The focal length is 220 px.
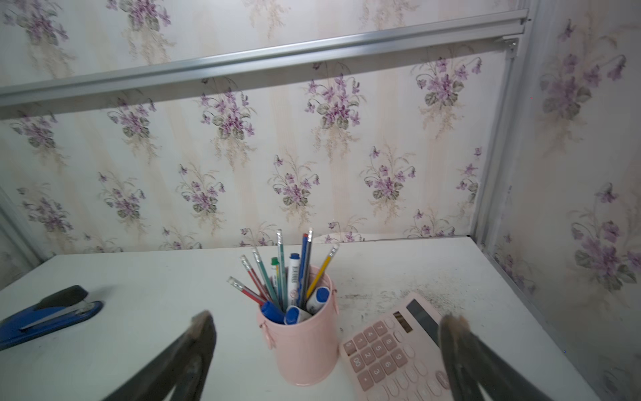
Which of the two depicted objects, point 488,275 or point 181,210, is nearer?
point 488,275

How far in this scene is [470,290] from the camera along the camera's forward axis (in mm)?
395

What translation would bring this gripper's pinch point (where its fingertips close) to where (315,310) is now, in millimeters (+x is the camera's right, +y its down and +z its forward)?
(-10, 78, 185)

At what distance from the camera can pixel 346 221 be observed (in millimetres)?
585

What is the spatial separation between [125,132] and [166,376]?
62.8 centimetres

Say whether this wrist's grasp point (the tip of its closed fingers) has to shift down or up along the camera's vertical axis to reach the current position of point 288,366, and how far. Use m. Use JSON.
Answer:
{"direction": "down", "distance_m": 0.150}

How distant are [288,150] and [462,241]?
0.442m

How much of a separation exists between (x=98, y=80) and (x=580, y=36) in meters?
0.818

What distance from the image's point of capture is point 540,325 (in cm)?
32.9

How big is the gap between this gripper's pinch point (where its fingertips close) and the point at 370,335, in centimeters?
27.8

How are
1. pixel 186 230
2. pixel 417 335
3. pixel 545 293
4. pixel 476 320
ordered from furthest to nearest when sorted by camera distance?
pixel 186 230 > pixel 545 293 > pixel 476 320 > pixel 417 335

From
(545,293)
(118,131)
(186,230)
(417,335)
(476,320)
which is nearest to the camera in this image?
(417,335)

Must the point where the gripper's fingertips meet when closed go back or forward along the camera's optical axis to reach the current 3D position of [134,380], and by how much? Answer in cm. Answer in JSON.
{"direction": "back", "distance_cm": 3.3}

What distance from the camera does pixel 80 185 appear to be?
56.3 centimetres

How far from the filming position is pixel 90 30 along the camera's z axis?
1.437ft

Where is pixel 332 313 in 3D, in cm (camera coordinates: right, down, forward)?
(1.2, 13.6, 28.8)

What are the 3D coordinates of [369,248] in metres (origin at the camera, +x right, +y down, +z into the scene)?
(0.109, 0.106, 0.522)

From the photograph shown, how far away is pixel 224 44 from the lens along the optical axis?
43.8 cm

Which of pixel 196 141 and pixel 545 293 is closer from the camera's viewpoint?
pixel 545 293

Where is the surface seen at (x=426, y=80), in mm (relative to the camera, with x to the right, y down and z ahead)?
(208, -222, 451)

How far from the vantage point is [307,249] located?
0.331 m

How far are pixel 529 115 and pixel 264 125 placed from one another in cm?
51.5

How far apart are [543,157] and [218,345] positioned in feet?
2.024

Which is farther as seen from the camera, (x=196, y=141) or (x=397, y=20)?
(x=196, y=141)

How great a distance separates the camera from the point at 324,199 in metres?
0.566

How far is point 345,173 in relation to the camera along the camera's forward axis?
1.764ft

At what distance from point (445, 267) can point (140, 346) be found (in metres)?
0.561
